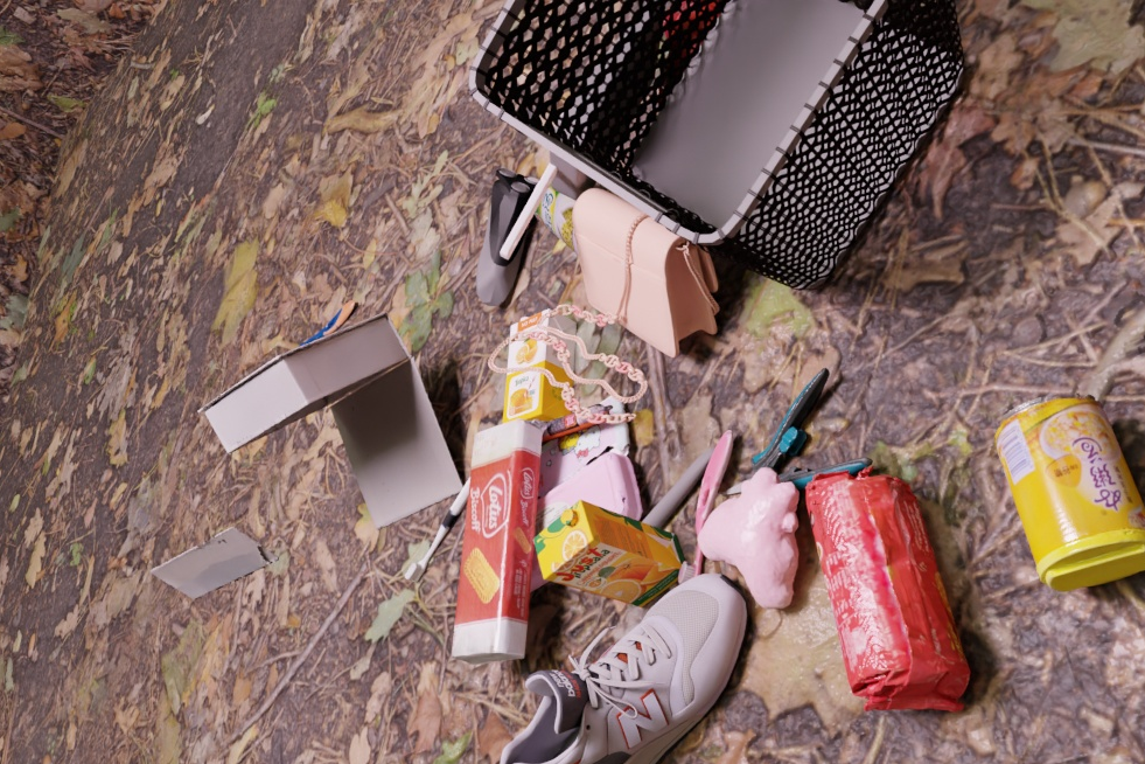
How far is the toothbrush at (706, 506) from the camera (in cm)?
88.4
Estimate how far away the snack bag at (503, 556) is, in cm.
99.5
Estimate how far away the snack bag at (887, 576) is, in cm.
71.3
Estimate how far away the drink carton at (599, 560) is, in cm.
87.9
